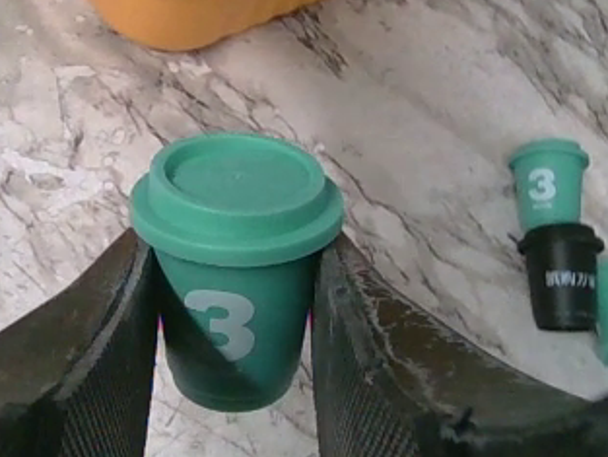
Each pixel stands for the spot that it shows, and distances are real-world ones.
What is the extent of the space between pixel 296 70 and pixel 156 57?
2.75 inches

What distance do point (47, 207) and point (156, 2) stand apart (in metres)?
0.096

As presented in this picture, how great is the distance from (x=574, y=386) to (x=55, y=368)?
309 millimetres

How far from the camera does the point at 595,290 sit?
13.42 inches

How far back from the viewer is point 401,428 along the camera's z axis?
0.072 metres

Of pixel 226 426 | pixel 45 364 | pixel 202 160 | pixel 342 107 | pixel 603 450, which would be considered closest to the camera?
pixel 603 450

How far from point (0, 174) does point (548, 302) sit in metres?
0.239

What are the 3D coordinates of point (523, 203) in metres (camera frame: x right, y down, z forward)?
(0.102, -0.012, 0.365)

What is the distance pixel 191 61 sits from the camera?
0.361 meters

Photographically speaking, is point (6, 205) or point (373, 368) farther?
point (6, 205)

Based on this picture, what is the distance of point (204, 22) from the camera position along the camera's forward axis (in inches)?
13.08

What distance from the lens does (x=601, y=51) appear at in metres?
0.447

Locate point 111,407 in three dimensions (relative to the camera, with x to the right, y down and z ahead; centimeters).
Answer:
(-2.4, 2.2, 9.6)

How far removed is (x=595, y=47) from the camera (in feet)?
1.464

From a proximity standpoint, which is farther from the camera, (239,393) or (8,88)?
(8,88)

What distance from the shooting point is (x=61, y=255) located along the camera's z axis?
0.303 meters

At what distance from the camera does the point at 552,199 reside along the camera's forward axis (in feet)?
1.165

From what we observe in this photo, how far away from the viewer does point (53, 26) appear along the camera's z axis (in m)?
0.346

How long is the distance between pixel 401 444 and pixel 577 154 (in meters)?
0.318

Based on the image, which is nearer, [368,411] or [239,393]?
[368,411]

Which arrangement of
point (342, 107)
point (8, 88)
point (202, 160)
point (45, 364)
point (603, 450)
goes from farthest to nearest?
point (342, 107), point (8, 88), point (202, 160), point (45, 364), point (603, 450)

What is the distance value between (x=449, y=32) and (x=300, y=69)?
0.096 meters

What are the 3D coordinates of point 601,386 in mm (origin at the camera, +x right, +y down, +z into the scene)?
(130, 68, 352)
